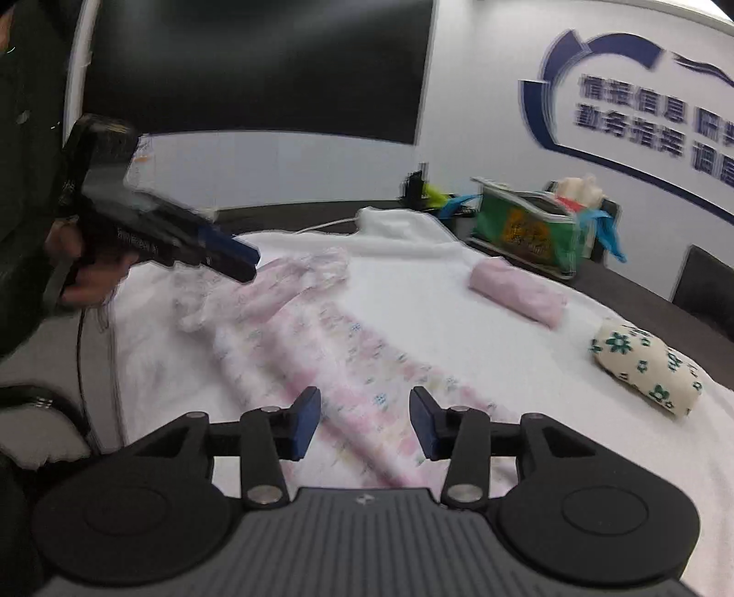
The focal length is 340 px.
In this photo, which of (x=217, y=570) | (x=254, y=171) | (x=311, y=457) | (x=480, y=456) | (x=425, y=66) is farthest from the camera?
(x=425, y=66)

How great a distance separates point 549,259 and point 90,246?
78.1 cm

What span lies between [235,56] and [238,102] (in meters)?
0.298

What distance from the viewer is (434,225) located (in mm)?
674

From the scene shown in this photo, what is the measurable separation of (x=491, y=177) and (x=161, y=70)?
2.599 m

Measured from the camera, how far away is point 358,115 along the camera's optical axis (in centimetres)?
213.8

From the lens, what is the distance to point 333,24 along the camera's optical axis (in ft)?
5.458

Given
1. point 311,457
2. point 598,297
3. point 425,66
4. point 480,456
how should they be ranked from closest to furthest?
1. point 480,456
2. point 311,457
3. point 598,297
4. point 425,66

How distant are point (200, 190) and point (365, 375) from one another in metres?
1.929

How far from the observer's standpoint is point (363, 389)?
0.285 metres

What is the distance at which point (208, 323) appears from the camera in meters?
0.340

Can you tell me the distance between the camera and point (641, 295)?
2.250ft

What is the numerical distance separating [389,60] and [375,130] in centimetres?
58.0

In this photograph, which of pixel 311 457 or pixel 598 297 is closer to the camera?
pixel 311 457

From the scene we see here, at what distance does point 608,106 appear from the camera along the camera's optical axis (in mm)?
1689

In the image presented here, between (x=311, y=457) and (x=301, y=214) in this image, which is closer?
(x=311, y=457)

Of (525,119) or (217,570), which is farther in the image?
(525,119)

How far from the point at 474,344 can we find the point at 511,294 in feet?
0.470

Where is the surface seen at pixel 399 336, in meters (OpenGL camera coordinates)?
(0.036, -0.027, -0.373)

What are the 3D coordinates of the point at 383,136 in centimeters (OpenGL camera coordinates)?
(12.5, 131.6, -233.7)

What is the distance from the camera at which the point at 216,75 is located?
4.822 ft

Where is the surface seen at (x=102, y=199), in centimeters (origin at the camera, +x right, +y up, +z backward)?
(-18.7, 7.9, -17.9)

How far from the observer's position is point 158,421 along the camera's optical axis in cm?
21.9
